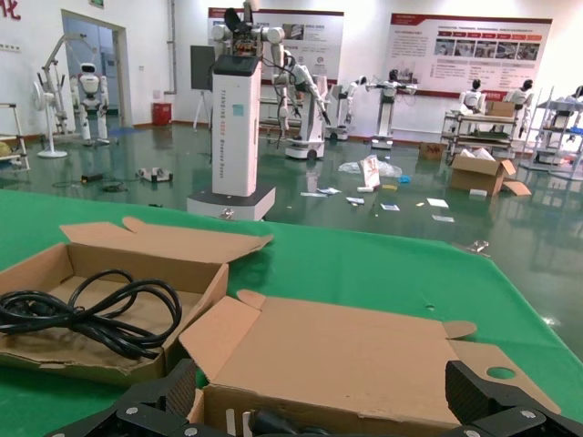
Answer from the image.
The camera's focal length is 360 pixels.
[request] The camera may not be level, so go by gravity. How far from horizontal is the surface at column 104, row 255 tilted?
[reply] 84 deg.
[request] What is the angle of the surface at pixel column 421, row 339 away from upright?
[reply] 80 deg.
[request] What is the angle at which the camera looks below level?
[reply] 20 deg.
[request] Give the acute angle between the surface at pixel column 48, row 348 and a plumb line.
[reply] 89 deg.
